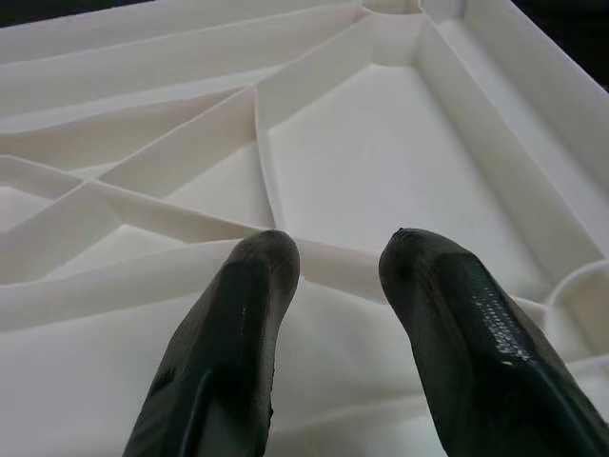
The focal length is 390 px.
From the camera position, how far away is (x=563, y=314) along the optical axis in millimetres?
121

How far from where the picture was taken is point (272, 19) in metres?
0.197

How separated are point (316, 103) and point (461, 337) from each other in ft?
0.529

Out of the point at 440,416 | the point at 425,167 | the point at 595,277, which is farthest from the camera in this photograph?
the point at 425,167

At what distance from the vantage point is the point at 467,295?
0.207 feet

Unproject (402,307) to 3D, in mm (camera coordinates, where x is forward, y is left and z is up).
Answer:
(88, -21, -18)

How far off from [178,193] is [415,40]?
147 millimetres

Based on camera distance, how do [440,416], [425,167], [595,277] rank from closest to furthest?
[440,416], [595,277], [425,167]

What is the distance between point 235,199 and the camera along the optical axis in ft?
0.534

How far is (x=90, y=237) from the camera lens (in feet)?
0.502

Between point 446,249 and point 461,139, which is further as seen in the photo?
point 461,139

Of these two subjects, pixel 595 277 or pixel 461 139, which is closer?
pixel 595 277

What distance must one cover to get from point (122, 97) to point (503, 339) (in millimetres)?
204

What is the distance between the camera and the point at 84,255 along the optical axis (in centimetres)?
15.1

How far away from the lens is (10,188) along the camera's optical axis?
16.8 centimetres

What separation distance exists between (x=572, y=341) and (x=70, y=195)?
0.603ft

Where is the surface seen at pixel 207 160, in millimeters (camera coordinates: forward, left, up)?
(171, 44, 29)

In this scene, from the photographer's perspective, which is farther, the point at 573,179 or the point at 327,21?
the point at 327,21

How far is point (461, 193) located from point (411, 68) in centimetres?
8.8

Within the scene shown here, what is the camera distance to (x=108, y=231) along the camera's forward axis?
15.6 cm

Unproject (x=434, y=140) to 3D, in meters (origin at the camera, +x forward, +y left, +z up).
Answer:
(0.180, -0.059, 0.040)

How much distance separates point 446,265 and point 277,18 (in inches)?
6.89

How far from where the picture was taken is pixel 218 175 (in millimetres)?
168
